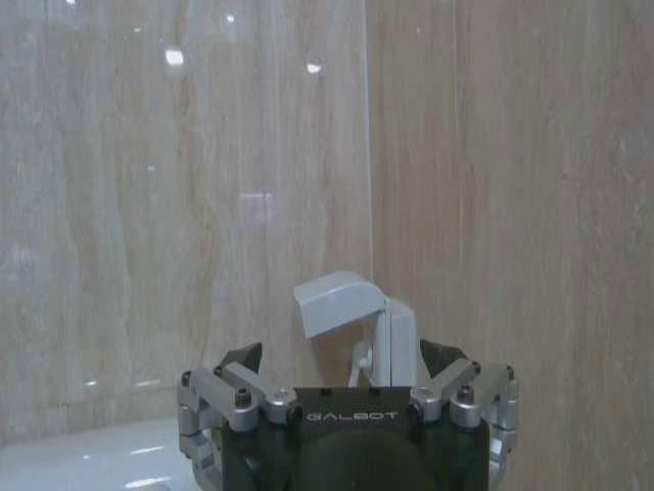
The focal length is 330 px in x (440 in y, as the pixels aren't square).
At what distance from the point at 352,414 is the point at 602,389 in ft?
0.52

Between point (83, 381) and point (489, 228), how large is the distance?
479mm

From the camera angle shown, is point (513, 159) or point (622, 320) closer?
point (622, 320)

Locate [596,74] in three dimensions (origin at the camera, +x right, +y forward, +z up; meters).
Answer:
(0.147, 0.182, 0.076)

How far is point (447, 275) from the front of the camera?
338 mm

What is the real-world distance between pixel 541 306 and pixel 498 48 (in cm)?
15.1

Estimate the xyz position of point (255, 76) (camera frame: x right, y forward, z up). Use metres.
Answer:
(-0.105, 0.456, 0.186)

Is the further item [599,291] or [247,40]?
[247,40]

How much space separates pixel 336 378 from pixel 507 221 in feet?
0.91

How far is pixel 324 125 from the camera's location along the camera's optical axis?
47.1 cm

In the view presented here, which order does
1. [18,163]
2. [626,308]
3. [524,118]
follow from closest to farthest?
[626,308] → [524,118] → [18,163]

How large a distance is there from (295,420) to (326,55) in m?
0.44

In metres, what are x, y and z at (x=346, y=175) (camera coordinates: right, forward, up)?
(0.022, 0.474, 0.086)

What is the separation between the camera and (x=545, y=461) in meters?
0.23

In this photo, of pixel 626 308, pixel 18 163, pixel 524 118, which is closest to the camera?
pixel 626 308

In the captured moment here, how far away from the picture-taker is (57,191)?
39.6cm

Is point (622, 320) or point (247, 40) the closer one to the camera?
point (622, 320)

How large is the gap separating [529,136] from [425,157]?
149mm

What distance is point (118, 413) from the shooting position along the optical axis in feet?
1.36

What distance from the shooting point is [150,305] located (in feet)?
1.36

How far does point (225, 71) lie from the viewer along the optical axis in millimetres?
448

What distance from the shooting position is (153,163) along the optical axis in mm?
421

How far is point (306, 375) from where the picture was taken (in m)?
0.45
